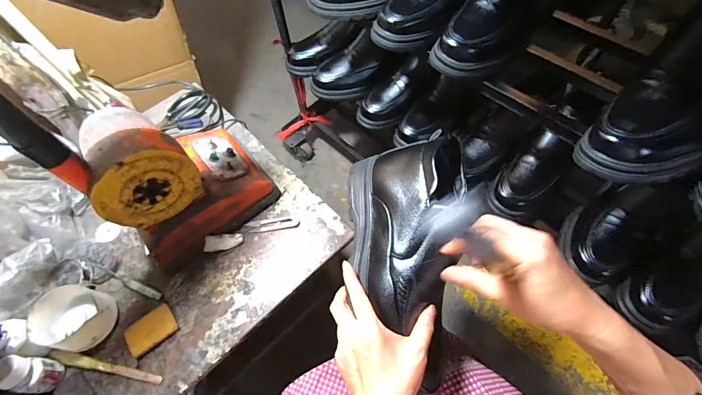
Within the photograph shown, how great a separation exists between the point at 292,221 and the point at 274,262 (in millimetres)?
78

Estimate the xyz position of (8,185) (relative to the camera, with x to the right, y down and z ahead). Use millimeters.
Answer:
(-603, -22, 576)

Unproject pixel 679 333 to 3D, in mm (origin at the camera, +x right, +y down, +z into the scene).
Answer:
(609, 252, 606)

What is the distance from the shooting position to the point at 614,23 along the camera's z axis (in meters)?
0.859

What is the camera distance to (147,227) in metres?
0.490

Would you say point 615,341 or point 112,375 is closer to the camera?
point 615,341

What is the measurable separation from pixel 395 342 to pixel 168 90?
860mm

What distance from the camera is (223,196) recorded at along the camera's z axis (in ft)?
1.814

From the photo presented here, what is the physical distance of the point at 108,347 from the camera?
50.8cm

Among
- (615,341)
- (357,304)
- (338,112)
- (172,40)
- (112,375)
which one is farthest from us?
(338,112)

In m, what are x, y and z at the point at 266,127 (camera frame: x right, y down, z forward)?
(-0.320, -0.267, 1.242)

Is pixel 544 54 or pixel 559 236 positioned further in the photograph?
pixel 559 236

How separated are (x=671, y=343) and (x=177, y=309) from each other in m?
0.903

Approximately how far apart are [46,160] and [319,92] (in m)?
0.533

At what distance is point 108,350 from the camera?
0.507m

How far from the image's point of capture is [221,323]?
1.710 feet

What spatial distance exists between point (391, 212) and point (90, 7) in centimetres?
36.0

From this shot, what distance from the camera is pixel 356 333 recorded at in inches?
12.47

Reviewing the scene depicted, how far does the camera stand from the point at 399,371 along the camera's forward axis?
29.0 cm

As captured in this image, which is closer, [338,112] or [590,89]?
[590,89]

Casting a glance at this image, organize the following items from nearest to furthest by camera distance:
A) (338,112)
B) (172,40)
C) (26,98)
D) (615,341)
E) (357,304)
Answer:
1. (615,341)
2. (357,304)
3. (26,98)
4. (172,40)
5. (338,112)

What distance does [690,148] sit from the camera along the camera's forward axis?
0.356 metres

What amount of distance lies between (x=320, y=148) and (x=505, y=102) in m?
0.760
